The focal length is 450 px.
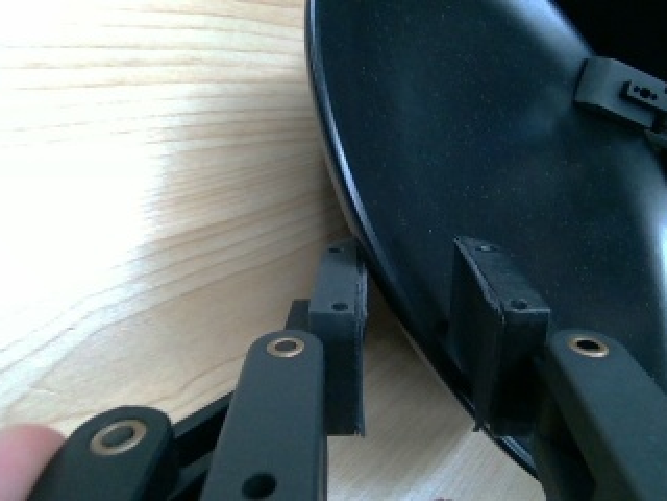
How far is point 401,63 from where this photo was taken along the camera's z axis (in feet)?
0.54

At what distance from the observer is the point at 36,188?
0.382 feet

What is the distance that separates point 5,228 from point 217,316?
0.05m

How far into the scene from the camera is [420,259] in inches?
5.17

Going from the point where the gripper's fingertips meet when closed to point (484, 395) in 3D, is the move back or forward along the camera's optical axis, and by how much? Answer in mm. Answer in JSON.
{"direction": "back", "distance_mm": 32}

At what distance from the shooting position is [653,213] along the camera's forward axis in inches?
7.87

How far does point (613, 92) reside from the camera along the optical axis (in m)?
0.20

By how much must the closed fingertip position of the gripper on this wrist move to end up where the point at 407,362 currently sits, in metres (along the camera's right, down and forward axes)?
(0.009, 0.034, 0.057)

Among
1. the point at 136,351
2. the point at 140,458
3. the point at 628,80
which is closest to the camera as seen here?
the point at 140,458

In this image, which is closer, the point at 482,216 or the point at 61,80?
the point at 61,80

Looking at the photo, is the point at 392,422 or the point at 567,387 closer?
the point at 567,387

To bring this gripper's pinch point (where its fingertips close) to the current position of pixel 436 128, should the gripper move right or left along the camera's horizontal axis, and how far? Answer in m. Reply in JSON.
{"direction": "right", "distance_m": 0.021}

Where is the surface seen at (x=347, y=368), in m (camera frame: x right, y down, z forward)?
(0.003, 0.020, 0.078)

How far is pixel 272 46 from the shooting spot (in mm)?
187

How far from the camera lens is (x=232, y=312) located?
135 mm

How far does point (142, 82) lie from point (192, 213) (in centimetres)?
4.5

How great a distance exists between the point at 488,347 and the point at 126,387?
3.37 inches

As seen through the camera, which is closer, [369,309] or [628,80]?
[369,309]

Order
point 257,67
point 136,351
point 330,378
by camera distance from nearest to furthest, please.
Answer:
point 330,378
point 136,351
point 257,67

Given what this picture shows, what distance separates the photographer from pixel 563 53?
20.8 cm

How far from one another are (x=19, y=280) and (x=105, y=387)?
0.03 meters

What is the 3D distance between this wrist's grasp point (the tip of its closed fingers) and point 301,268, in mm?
53

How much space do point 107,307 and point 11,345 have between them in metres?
0.02

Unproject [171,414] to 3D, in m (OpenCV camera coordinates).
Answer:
(-0.040, 0.041, 0.116)

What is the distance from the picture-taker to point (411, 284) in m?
0.11

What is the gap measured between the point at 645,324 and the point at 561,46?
5.28 inches

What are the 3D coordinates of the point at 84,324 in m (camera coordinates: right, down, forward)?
(-0.059, 0.018, 0.112)
